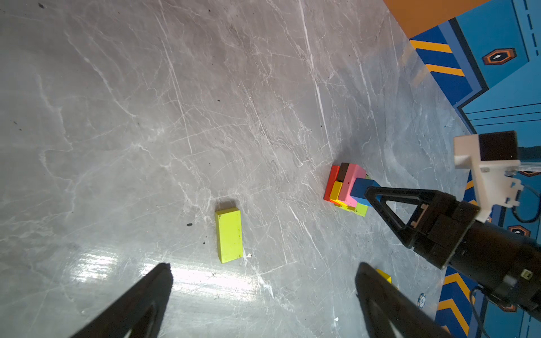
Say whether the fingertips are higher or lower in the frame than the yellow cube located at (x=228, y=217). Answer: Lower
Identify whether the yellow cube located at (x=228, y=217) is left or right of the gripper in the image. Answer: Left
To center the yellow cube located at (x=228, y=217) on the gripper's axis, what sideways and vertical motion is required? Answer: Left 4.2 centimeters / down 7.5 centimeters
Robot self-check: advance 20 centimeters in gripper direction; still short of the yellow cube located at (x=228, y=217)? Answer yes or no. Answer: No
